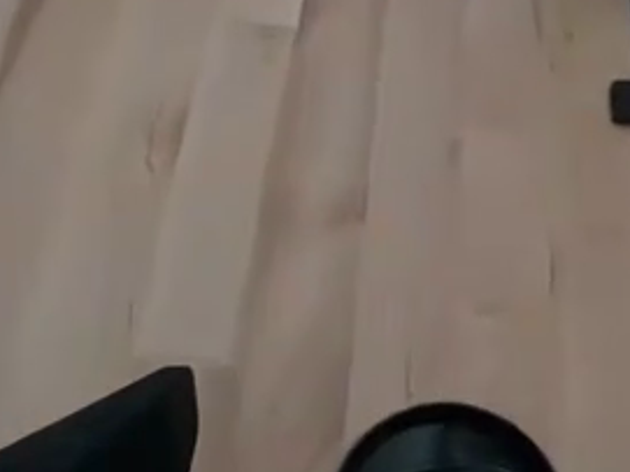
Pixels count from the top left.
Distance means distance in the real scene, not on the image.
Measure how far the spot at pixel (5, 203) and the spot at pixel (282, 352) are from each other. Answer: Approx. 14.3 cm
Work out whether the spot at pixel (570, 166) or the spot at pixel (282, 352) is the more distant one. Answer: The spot at pixel (570, 166)
Of the spot at pixel (603, 70) and the spot at pixel (333, 305), which sits deeper in the scene? Answer: The spot at pixel (603, 70)
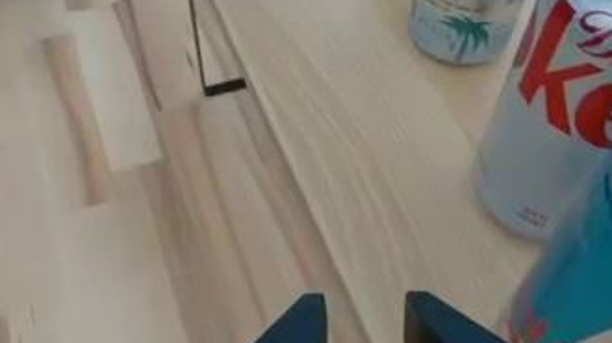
Measure how far the spot at pixel (299, 195) and the spot at pixel (2, 127) are from each other. Answer: Approx. 32.4 cm
Work out whether the spot at pixel (2, 127) or the spot at pixel (394, 151) is the more distant one. Answer: The spot at pixel (2, 127)
Of the spot at pixel (299, 195) and the spot at pixel (366, 69), which sits deeper in the scene? Answer: The spot at pixel (366, 69)
